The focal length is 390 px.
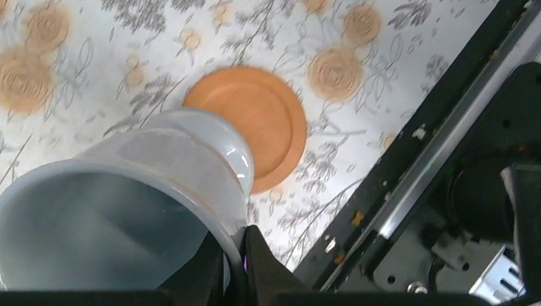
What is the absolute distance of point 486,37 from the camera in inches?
12.34

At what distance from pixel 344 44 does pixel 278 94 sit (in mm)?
61

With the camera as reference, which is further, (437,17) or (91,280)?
(437,17)

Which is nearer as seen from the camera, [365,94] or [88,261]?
[88,261]

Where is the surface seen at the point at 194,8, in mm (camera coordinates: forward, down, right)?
(276, -100, -54)

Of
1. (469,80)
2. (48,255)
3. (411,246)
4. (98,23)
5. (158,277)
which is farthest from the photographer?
(469,80)

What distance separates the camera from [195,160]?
0.439 feet

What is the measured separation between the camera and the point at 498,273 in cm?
30.4

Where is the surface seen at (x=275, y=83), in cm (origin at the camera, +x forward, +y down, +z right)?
(28.1, -4.9, 0.3)

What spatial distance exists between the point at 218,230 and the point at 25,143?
219mm

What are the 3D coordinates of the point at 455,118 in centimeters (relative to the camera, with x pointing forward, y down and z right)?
(30.5, -2.5, 13.8)

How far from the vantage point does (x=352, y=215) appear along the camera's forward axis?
307mm

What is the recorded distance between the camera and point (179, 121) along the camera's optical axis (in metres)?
0.209

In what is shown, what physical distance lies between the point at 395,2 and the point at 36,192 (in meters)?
0.270

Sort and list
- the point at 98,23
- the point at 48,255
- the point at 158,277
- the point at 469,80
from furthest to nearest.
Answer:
the point at 469,80 > the point at 98,23 > the point at 158,277 > the point at 48,255

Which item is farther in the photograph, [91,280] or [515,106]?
[515,106]

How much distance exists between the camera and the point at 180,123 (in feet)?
0.682

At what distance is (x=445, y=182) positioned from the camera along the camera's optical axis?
0.291 metres

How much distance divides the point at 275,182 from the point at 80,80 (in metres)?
0.153

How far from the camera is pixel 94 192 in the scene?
147 millimetres

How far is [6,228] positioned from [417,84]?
0.273 m

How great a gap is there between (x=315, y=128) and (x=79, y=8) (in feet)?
0.603

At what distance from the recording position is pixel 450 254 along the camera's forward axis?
0.954 ft
